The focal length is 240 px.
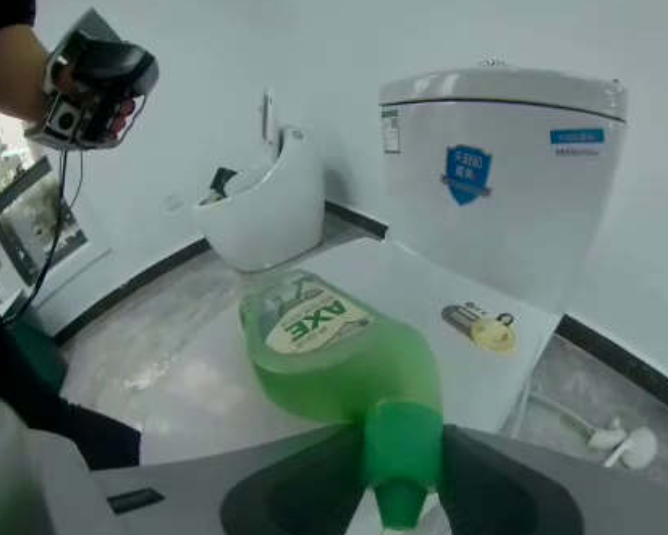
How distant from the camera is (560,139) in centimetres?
22.9

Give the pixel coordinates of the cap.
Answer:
(401, 456)

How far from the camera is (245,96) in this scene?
6.311 feet

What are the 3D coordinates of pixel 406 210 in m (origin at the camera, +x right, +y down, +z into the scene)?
(0.171, -0.141, 0.571)

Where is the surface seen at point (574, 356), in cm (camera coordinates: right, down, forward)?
(111.3, 40.4, 74.1)

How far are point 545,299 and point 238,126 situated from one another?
2.456 metres

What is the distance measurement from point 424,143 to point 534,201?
24.0 centimetres

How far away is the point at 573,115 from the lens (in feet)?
0.661

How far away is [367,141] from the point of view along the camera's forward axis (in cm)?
132.0

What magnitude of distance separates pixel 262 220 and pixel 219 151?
99.4cm

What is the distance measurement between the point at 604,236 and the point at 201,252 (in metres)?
2.867

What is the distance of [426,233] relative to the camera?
1.787 feet

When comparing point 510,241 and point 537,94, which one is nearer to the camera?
point 537,94

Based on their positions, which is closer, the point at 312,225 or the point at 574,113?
the point at 574,113

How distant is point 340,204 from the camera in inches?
77.33

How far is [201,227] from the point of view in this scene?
1.689 meters

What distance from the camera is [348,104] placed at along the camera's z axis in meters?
1.304

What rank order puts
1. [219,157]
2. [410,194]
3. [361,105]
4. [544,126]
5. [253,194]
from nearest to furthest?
[544,126] → [410,194] → [361,105] → [253,194] → [219,157]
